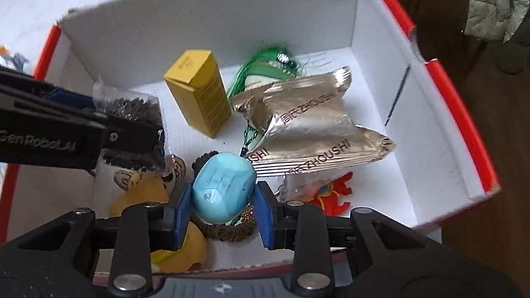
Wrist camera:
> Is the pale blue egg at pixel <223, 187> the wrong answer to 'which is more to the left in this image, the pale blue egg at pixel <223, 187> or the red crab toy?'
no
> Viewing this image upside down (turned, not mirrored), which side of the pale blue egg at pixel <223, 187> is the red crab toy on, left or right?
left
